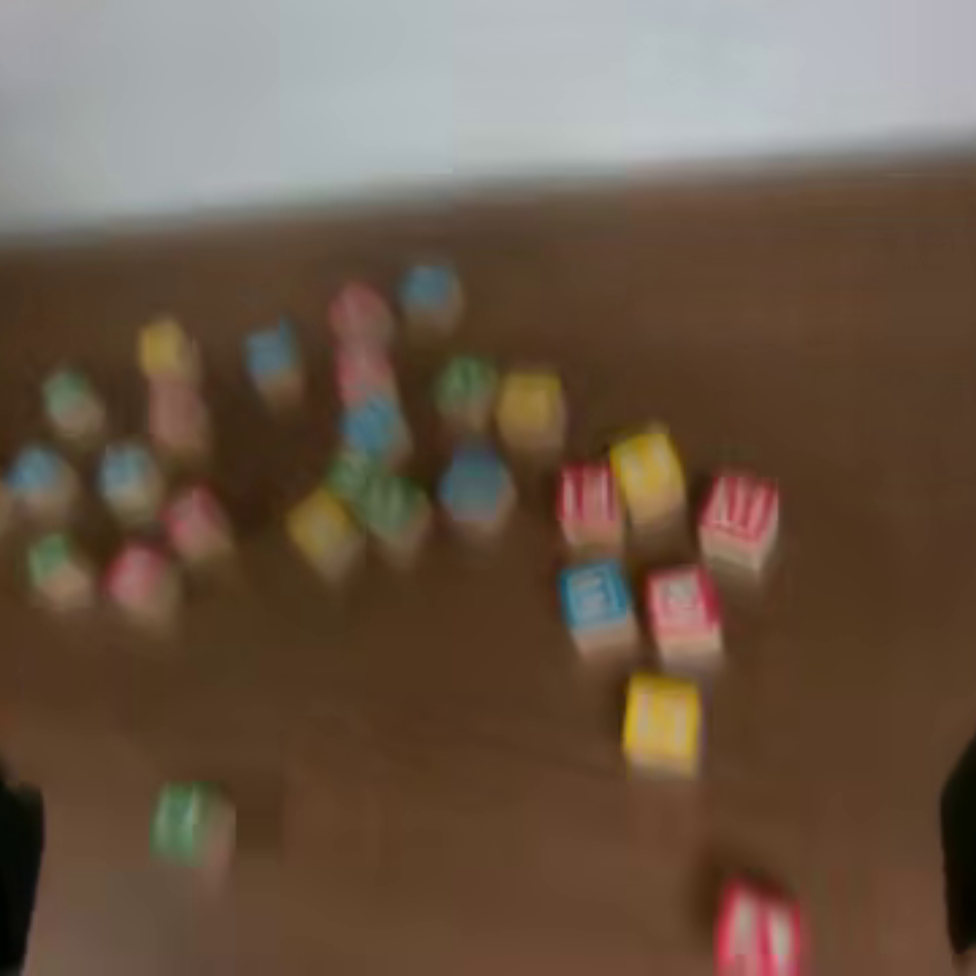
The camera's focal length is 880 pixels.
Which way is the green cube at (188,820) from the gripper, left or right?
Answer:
Left, that's it.
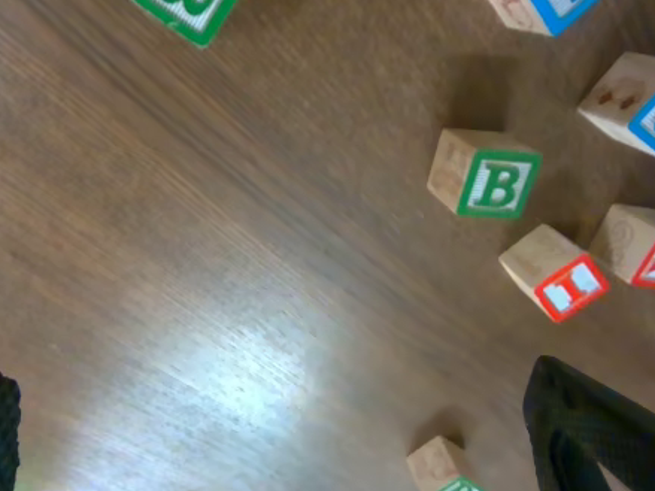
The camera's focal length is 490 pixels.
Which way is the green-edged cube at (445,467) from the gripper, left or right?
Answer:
Right, that's it.
